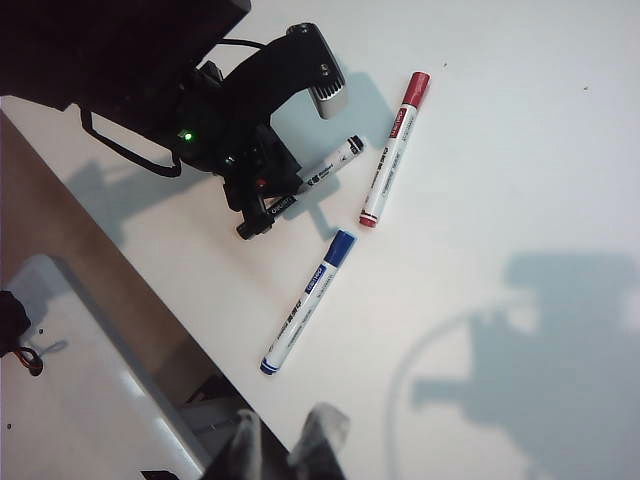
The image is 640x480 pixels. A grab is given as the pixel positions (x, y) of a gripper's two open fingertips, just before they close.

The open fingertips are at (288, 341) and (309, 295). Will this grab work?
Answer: No

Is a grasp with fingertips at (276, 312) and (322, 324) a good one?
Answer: Yes

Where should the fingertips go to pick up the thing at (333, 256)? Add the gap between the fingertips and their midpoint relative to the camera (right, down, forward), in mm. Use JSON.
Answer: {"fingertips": [[284, 288], [341, 306]], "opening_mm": 57, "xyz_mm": [-12, 54, 413]}

